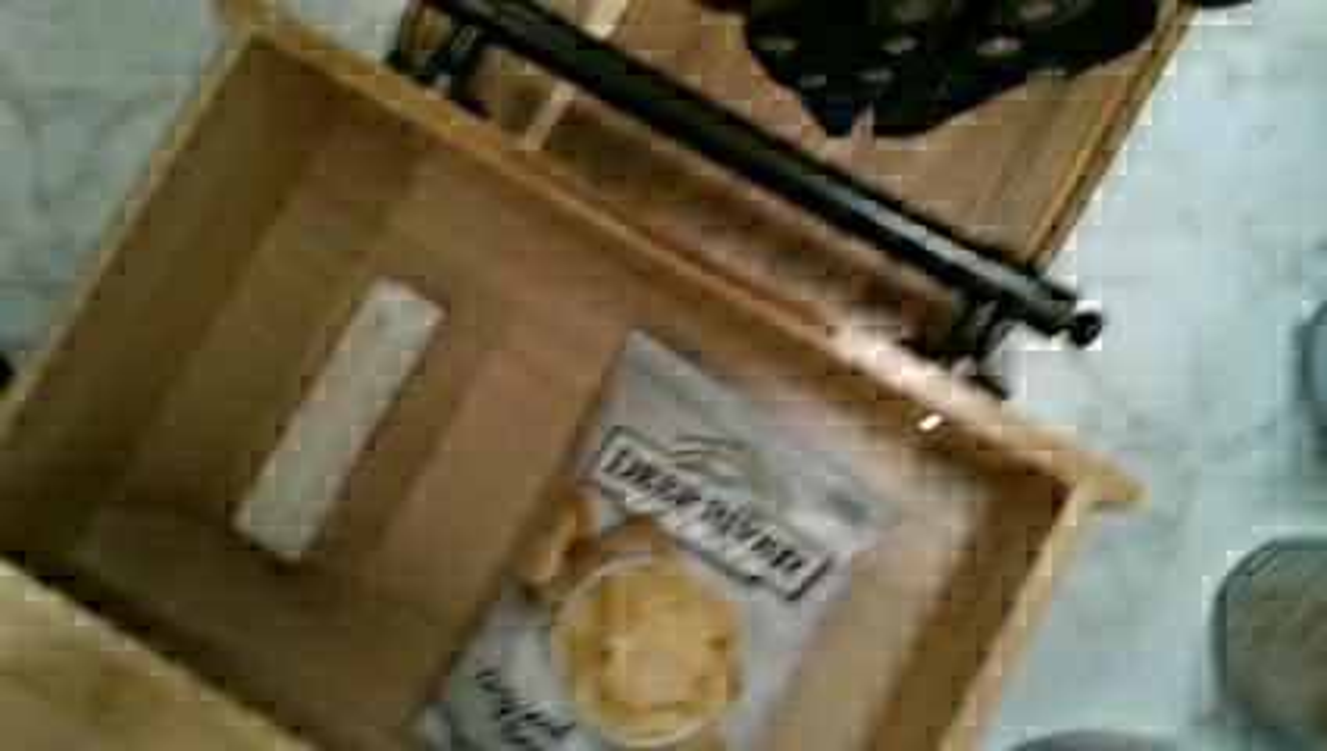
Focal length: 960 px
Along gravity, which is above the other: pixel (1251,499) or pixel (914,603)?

pixel (914,603)

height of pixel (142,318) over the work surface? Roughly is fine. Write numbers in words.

eight centimetres

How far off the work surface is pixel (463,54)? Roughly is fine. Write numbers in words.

nine centimetres

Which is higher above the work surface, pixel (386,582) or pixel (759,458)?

pixel (759,458)

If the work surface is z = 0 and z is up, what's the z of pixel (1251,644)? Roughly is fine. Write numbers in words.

two centimetres

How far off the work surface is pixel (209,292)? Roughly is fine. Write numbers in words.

four centimetres

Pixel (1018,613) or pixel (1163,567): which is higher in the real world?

pixel (1018,613)

